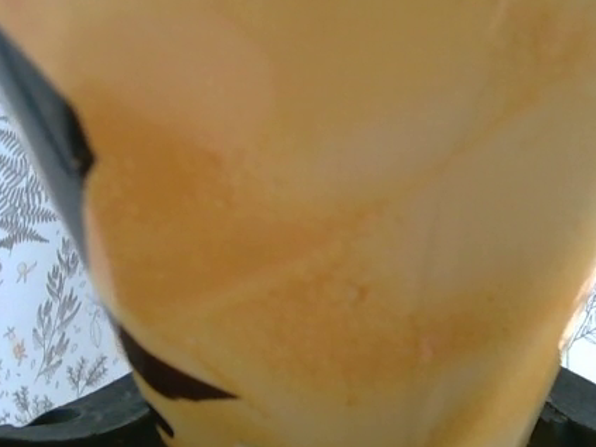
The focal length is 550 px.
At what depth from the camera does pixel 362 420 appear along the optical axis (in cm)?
6.0

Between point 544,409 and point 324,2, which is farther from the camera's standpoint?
point 544,409

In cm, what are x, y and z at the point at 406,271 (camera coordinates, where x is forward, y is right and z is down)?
(5.3, 1.1, 0.5)

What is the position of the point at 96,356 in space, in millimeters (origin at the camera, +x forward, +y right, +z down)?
(421, -148, 99)

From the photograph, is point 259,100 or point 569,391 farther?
point 569,391

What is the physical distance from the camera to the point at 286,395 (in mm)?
60

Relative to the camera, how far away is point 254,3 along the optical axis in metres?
0.045

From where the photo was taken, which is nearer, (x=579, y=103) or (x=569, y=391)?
(x=579, y=103)

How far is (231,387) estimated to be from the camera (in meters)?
0.061

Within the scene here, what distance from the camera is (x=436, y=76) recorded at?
0.046m

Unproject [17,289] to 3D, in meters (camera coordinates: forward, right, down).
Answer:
(0.454, -0.219, 0.053)

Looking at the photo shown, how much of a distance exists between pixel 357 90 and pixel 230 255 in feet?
0.065

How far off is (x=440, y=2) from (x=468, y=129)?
0.035 feet

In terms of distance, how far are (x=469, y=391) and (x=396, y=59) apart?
0.037 m

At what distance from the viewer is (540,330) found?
0.193 feet

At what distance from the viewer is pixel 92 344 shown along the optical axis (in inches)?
16.69

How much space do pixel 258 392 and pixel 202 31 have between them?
0.037 m

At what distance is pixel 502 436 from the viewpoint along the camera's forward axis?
0.222 ft

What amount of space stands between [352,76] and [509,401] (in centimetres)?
4.3

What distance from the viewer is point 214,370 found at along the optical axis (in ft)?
0.198

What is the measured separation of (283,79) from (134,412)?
0.161 ft
